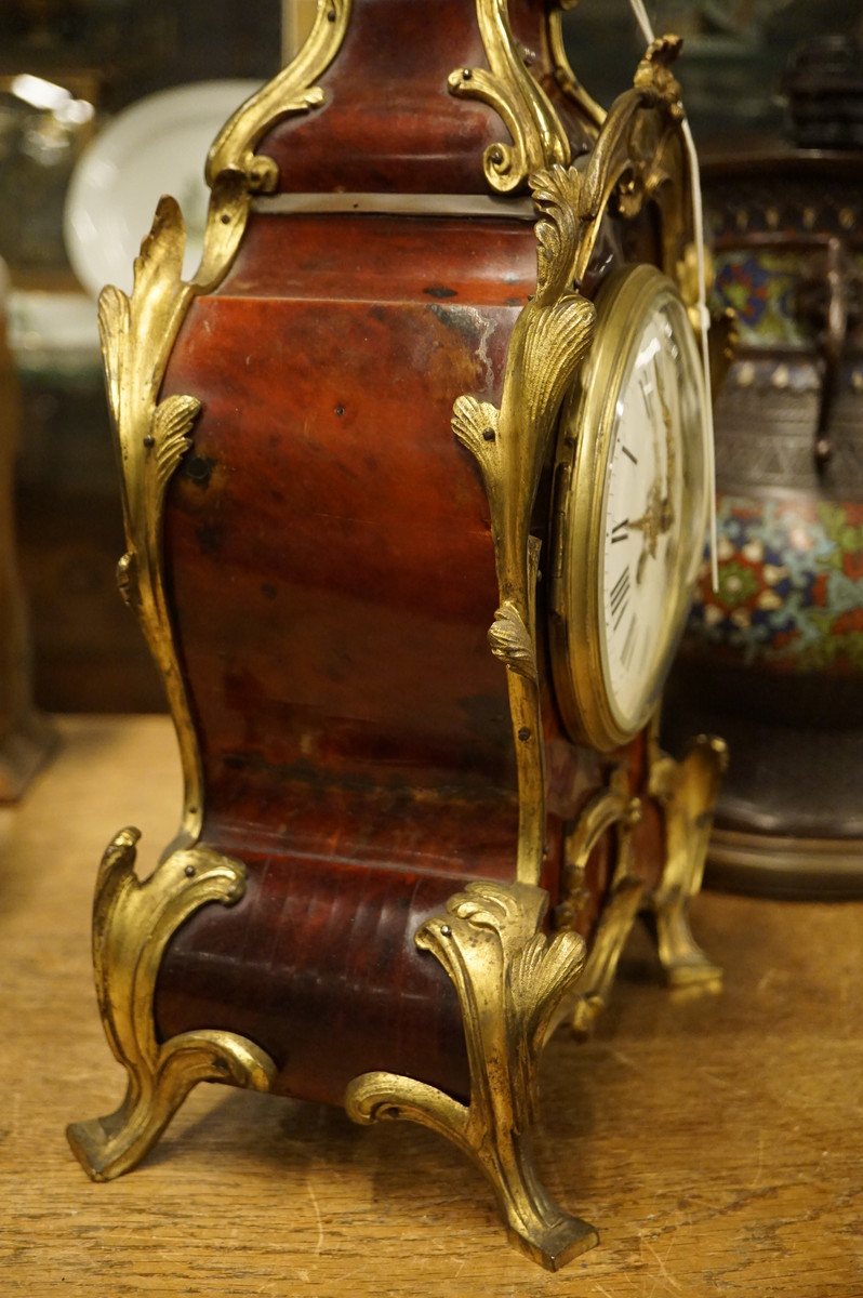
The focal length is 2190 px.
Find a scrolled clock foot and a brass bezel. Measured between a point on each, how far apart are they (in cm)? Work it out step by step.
Scrolled clock foot: pixel (498, 1057), depth ≈ 51.3 cm
Brass bezel: pixel (585, 518), depth ≈ 51.8 cm
Offset in the image plane ≈ 12.8 cm
Depth offset = 51.8 − 51.3 = 0.5 cm
Straight-line distance = √(offset in the image plane² + depth offset²) = √(12.8² + 0.5²) = 12.8 cm
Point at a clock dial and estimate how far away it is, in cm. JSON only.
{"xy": [629, 507], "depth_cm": 55.1}
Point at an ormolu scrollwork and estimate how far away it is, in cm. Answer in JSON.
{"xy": [520, 478], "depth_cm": 50.0}
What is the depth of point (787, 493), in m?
0.708
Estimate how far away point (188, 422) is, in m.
0.523
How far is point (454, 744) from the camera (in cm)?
53.9
